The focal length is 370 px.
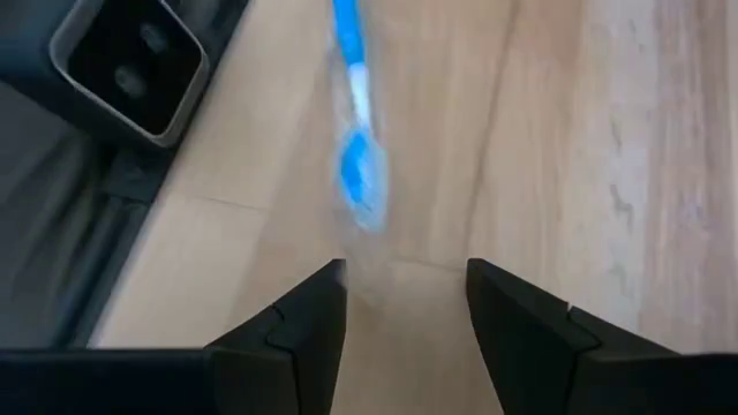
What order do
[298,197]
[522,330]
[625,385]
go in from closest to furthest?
[625,385] < [522,330] < [298,197]

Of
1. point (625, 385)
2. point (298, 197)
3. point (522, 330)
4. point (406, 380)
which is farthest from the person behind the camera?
point (298, 197)

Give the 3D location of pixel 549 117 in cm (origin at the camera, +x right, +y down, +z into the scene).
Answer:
(6.0, -3.1, 12.4)

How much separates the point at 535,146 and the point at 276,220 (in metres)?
0.089

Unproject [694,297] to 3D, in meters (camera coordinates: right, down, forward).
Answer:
(0.088, 0.024, 0.099)

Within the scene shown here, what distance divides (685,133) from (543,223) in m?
0.054

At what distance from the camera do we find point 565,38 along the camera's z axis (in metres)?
0.133

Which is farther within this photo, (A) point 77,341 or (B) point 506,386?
(A) point 77,341

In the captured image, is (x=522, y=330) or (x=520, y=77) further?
(x=520, y=77)

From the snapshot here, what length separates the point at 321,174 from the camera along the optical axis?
0.129 m

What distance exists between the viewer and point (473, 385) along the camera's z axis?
3.95 inches

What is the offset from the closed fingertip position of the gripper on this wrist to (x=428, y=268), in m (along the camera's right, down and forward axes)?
(0.007, -0.001, 0.004)

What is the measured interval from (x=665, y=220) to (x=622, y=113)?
0.037m

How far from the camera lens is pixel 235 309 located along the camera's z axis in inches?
4.61

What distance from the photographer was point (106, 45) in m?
0.111

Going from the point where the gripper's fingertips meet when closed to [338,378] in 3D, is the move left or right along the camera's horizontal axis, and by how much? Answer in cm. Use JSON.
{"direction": "left", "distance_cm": 2.0}

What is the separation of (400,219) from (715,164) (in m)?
0.096

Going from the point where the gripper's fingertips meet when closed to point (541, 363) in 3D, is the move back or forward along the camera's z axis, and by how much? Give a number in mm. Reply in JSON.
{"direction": "back", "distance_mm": 42}

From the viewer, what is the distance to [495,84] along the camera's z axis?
131 mm

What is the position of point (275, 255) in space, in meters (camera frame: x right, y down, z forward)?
(-0.031, 0.015, 0.121)

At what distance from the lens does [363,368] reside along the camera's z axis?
10.6 cm

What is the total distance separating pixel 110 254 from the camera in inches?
5.03

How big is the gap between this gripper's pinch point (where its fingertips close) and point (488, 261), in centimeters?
2.5

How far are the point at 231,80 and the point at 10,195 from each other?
0.312ft

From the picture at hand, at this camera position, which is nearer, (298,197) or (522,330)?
(522,330)

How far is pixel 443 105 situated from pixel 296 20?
0.247ft

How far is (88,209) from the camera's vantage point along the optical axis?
13.4cm
